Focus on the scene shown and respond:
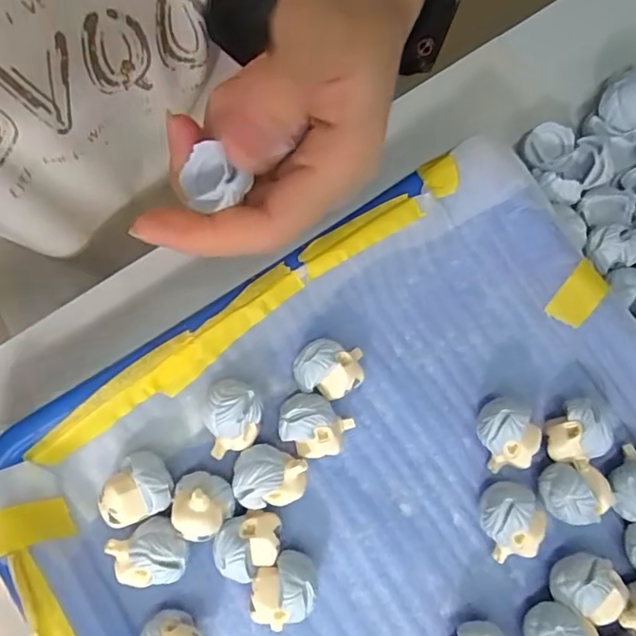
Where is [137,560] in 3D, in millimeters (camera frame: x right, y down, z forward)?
(-66, 89, 199)

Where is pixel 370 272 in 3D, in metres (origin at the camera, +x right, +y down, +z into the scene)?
(0.022, -0.019, 0.231)

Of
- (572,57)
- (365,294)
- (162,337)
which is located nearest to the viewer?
(162,337)

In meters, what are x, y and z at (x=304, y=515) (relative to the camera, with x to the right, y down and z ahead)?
(-0.006, 0.081, 0.223)

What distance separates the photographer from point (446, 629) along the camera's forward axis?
0.216m

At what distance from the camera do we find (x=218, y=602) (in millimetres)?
215

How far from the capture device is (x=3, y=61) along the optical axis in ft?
0.664

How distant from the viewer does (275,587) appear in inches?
7.98

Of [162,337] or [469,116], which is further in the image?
[469,116]

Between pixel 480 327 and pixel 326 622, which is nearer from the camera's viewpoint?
pixel 326 622

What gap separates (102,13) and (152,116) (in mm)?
66

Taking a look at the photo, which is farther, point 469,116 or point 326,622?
point 469,116

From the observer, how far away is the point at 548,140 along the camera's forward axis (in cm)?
25.7

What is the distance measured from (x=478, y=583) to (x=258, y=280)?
0.494ft

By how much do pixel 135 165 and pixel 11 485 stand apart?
172 mm

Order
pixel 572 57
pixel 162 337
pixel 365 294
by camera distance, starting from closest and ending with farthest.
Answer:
pixel 162 337
pixel 365 294
pixel 572 57

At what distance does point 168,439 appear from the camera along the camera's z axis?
0.734 feet

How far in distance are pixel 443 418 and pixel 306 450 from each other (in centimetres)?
6.2

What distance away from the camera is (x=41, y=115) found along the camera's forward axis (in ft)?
0.752

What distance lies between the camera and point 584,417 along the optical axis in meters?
0.215

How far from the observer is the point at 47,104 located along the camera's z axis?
0.744ft

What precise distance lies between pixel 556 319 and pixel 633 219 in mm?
61

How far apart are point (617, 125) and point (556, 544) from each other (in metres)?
0.185
